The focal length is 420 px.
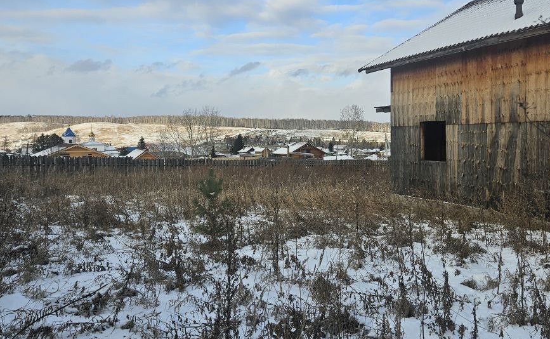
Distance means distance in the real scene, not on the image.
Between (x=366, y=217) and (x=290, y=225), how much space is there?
57.7 inches

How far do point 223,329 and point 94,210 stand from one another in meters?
6.28

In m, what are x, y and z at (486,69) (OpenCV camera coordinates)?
(4.45, -2.11, 8.78)

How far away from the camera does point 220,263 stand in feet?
19.8

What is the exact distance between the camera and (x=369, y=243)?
647 centimetres

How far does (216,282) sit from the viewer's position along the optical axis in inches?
182

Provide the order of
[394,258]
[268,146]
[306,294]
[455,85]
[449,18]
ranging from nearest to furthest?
1. [306,294]
2. [394,258]
3. [455,85]
4. [449,18]
5. [268,146]

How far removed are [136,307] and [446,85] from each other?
8.29m

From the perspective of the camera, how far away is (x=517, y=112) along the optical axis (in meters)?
8.16

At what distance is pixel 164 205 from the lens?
34.4 feet

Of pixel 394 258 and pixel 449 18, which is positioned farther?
pixel 449 18

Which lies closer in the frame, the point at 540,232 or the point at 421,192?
the point at 540,232

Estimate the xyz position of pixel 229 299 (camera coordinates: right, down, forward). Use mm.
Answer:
(-380, 1101, 3588)

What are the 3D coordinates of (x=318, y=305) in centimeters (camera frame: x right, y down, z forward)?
(44, 137, 428)

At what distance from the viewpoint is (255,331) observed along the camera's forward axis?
145 inches

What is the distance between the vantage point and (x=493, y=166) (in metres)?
8.68

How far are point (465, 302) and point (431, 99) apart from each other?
672 cm

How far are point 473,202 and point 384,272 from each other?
15.5 feet

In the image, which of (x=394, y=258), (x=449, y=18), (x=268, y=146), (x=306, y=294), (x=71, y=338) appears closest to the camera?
(x=71, y=338)

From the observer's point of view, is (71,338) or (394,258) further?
(394,258)

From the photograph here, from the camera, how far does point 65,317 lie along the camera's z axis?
422cm

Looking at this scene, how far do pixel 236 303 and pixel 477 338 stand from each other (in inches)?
90.9

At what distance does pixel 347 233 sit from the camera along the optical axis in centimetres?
730
